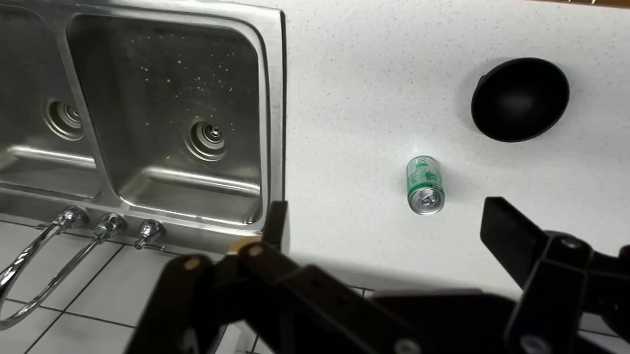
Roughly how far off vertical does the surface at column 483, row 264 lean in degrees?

90°.

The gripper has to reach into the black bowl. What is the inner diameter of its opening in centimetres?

11 cm.

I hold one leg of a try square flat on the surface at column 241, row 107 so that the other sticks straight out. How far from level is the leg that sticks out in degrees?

85°.

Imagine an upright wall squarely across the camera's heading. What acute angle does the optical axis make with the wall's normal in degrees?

56°.

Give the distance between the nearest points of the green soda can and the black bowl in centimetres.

9 cm.

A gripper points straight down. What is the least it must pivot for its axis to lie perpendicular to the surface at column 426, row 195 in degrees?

5°.

